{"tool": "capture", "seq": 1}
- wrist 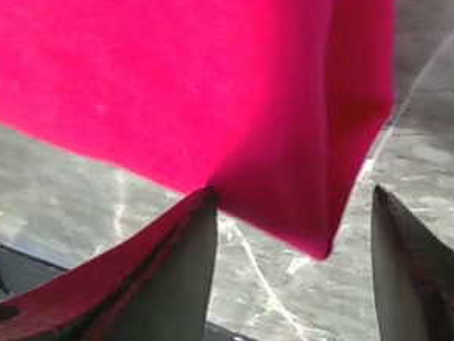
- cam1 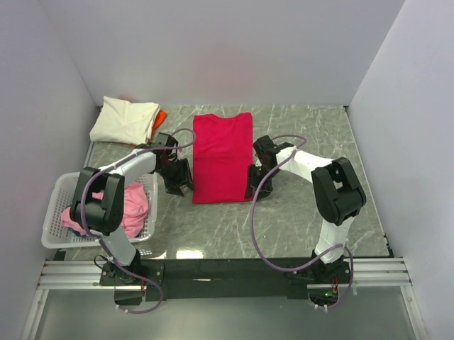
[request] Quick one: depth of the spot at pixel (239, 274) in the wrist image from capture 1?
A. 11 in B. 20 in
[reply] A.
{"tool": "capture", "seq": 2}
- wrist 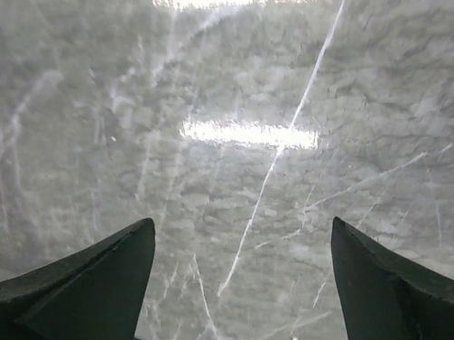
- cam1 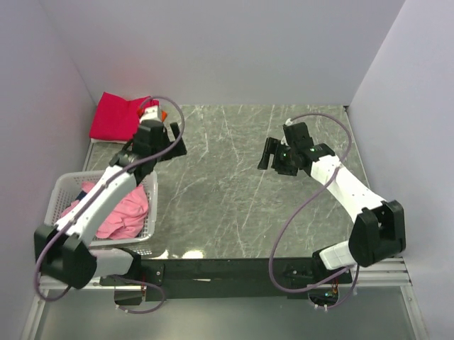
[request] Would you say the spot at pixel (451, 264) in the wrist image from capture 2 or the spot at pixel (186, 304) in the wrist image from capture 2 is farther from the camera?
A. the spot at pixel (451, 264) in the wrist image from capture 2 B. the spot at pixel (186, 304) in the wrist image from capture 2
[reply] B.
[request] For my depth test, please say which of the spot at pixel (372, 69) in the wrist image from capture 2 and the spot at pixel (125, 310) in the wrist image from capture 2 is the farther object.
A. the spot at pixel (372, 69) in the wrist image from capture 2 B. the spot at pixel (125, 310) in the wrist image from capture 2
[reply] A.
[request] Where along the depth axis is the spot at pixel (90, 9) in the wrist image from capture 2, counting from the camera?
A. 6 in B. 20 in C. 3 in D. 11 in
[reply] D.
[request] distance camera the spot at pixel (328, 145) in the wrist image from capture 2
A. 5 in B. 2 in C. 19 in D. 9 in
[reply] D.
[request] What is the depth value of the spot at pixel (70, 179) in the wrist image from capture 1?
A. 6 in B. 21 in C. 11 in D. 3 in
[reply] C.
